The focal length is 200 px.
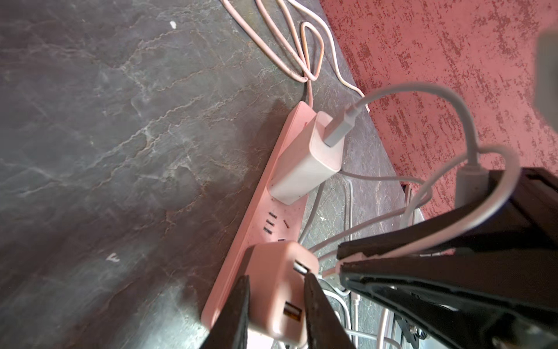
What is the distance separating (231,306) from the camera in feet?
0.24

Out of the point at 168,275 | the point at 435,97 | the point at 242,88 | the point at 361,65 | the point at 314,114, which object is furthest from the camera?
the point at 361,65

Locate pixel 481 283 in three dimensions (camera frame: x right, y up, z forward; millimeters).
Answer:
(78, -39, 74)

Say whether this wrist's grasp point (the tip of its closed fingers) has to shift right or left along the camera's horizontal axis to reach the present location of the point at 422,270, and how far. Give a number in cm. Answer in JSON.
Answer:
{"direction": "right", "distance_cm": 6.3}

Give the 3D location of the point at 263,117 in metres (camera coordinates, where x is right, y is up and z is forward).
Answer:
(-0.016, 0.061, 0.226)

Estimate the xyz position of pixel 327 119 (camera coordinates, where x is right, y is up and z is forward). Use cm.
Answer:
(3.9, 3.9, 15.0)

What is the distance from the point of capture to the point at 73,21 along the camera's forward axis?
0.410ft

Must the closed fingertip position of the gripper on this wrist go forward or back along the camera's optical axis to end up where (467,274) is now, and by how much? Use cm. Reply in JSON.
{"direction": "back", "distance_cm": 1.8}

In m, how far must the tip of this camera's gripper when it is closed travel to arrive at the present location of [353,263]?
0.04

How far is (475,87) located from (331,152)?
551 millimetres

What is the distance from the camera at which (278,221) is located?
0.16 metres

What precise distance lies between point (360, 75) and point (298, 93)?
0.38 m

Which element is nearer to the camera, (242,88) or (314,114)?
(242,88)

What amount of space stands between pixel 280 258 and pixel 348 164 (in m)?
0.28

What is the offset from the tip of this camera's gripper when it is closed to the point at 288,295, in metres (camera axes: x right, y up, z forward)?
(0.005, -0.005, 0.000)

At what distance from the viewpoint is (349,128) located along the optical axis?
0.13 metres

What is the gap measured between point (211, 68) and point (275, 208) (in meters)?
0.14

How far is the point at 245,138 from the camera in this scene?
199 mm

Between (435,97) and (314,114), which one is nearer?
(314,114)

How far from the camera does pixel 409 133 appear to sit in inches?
22.01

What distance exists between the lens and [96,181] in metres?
0.11

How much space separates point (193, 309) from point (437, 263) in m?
0.14

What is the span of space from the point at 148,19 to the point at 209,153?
0.375ft

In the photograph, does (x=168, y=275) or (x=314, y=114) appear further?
(x=314, y=114)

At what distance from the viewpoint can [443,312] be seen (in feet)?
0.33

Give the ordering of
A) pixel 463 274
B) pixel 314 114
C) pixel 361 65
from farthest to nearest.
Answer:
pixel 361 65 → pixel 314 114 → pixel 463 274

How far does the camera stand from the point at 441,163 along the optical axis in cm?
54.4
